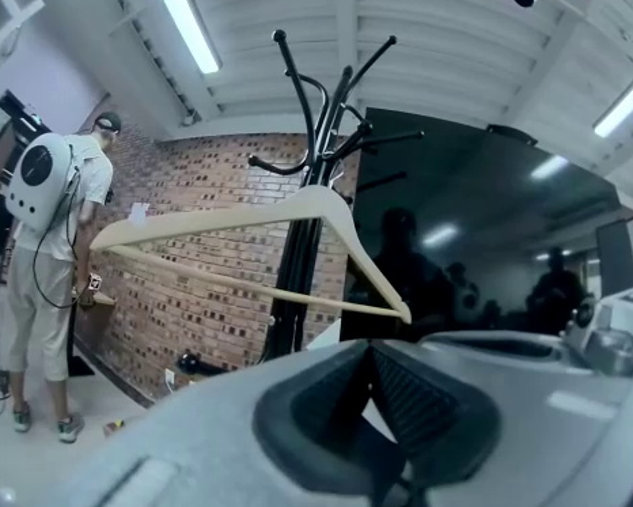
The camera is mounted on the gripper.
1. Which is further into the scene, the spot at pixel (234, 386) or the spot at pixel (234, 200)? Answer in a sentence.
The spot at pixel (234, 200) is the farther one.
2. Let me know the depth of the spot at pixel (376, 162). Tell me briefly.
About 0.439 m from the camera.
3. Looking at this photo, what's the depth of the spot at pixel (493, 324)? Tell me briefly.
Estimated at 0.308 m.
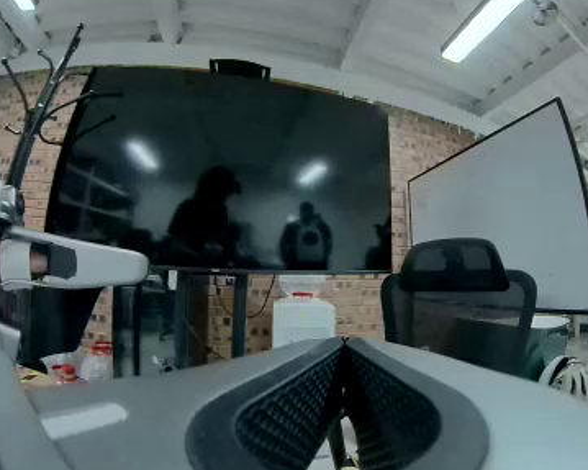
4. Which is further into the scene, the spot at pixel (316, 328) or the spot at pixel (338, 190)? Answer in a sentence.
The spot at pixel (316, 328) is the farther one.
5. Let me know the depth of the spot at pixel (485, 352). Tell me briefly.
About 0.530 m from the camera.
6. Looking at this photo, what's the depth of the spot at pixel (580, 215)? Tell me briefly.
Estimated at 0.494 m.
